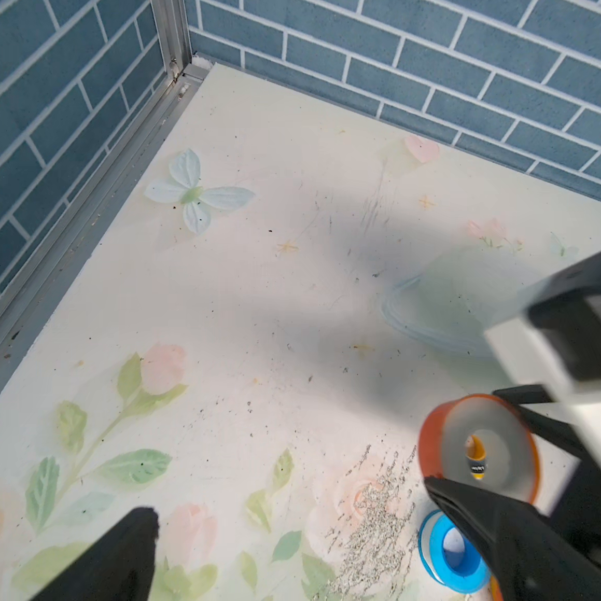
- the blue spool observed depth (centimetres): 28
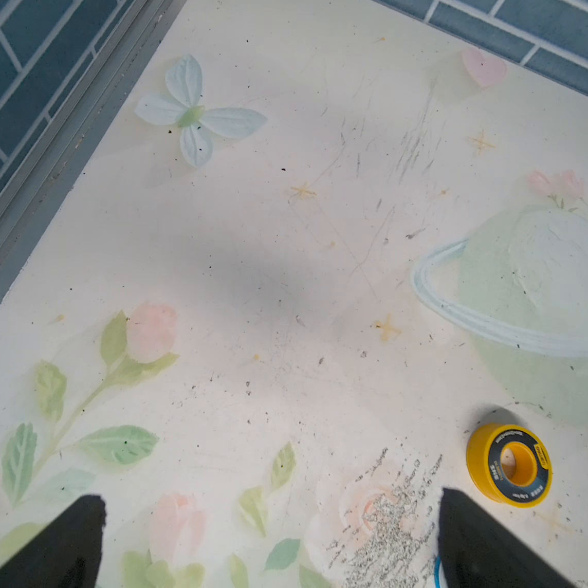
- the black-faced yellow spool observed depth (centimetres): 26
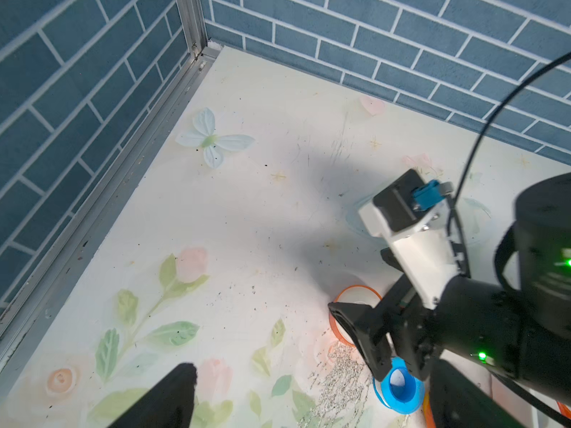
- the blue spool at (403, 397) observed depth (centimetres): 29
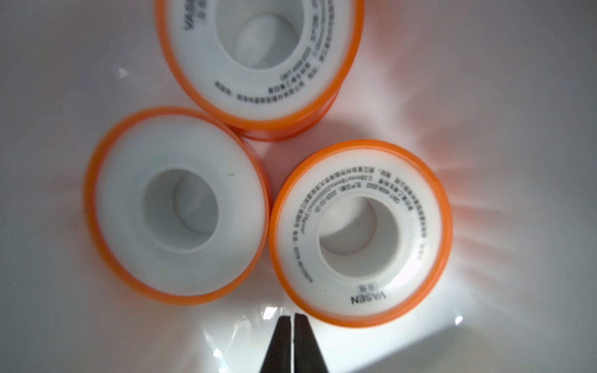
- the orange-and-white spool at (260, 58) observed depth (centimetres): 9
